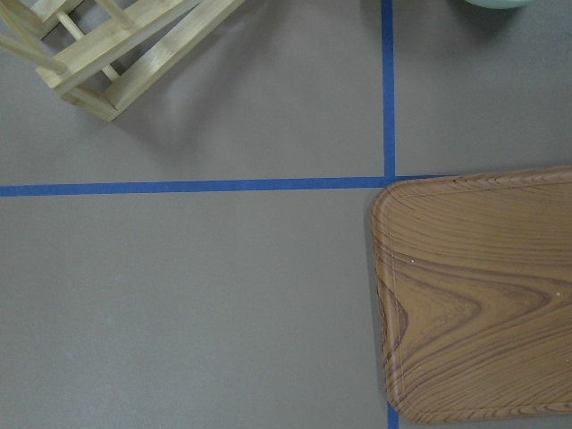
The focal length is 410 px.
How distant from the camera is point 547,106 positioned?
0.367 metres

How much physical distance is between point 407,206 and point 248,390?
0.728 ft

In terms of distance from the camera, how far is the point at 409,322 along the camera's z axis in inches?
14.30

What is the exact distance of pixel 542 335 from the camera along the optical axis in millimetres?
358

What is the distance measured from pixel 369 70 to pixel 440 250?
17.2cm

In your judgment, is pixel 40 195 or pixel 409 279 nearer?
pixel 409 279

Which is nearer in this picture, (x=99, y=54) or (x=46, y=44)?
(x=99, y=54)

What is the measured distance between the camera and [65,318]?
0.392 meters

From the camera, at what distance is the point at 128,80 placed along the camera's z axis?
0.368 m

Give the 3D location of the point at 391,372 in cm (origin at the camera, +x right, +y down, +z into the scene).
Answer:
(9.4, 13.8, 36.7)

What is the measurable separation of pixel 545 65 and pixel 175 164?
1.128 ft

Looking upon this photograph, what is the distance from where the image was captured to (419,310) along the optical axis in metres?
0.363

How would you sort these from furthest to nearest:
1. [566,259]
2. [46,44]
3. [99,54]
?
[46,44] > [566,259] > [99,54]

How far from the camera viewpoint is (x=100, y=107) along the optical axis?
13.69 inches

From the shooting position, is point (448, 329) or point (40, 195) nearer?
point (448, 329)

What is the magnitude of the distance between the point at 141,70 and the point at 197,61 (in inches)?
1.99

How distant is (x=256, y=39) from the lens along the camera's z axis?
0.377 m

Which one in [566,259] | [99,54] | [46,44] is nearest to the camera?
[99,54]

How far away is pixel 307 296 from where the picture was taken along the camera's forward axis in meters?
0.381

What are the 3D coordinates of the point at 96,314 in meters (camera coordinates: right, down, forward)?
(-0.179, 0.092, 0.390)

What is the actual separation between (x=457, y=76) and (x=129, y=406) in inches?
16.88

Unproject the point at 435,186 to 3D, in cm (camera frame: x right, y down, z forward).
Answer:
(13.0, -2.6, 36.0)

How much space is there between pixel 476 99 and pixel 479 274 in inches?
6.11
